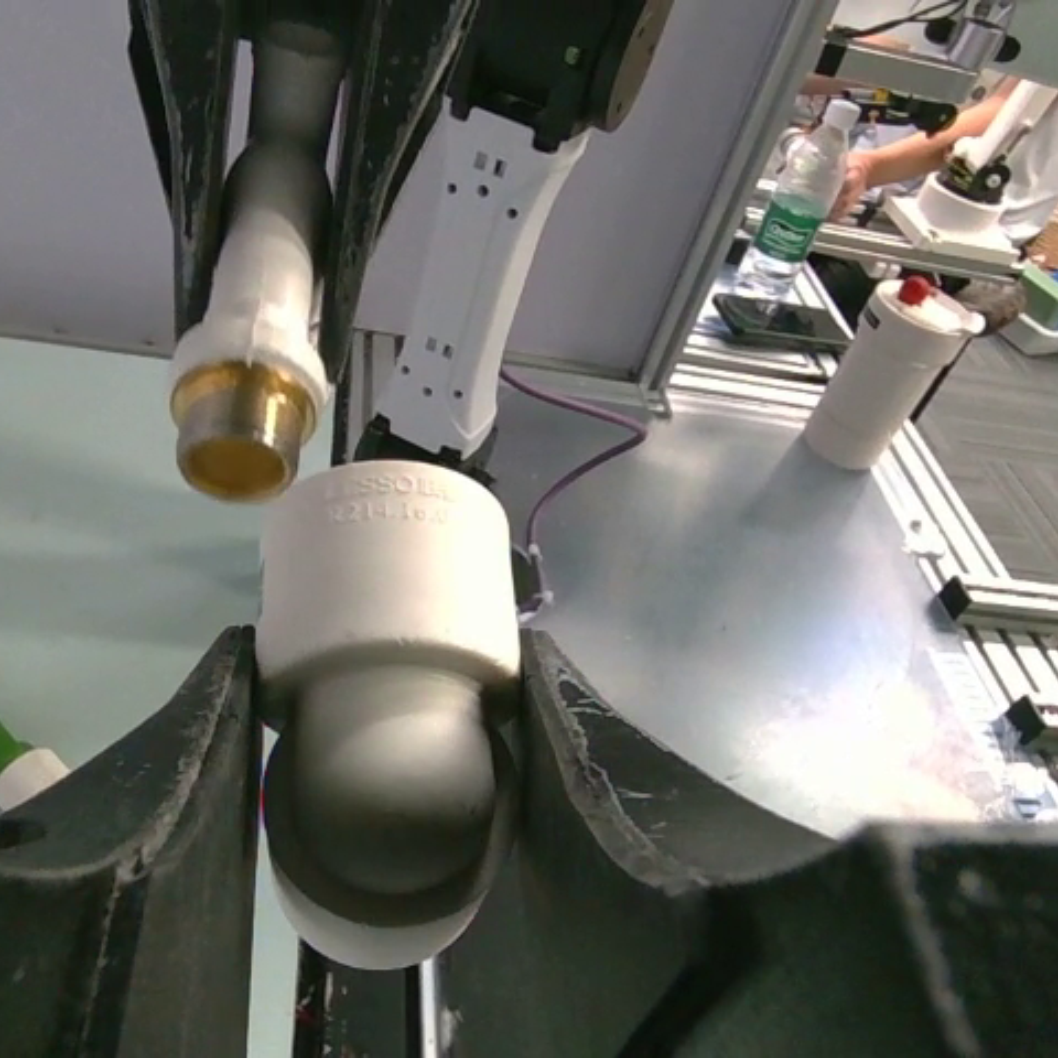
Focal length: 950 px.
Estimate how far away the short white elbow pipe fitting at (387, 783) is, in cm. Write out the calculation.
Physical size ≈ 6.6 cm
Edge pixels: (387, 461), (387, 968)
Size in the image = 968 - 461 = 507 px
Depth = focal length × physical size / size in the image = 950 × 6.6 / 507 = 12.4 cm
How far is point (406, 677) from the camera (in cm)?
11.7
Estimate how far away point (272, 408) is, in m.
0.15
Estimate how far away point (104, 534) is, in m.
0.68
